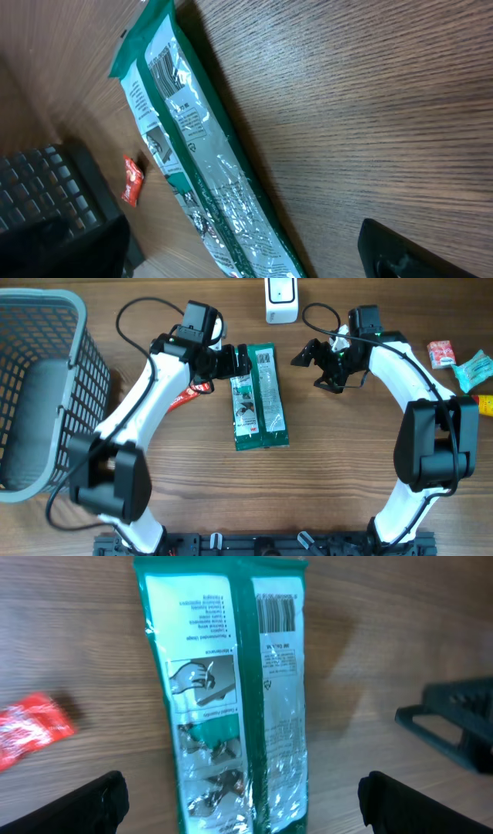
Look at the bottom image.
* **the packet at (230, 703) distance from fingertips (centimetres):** 10.9
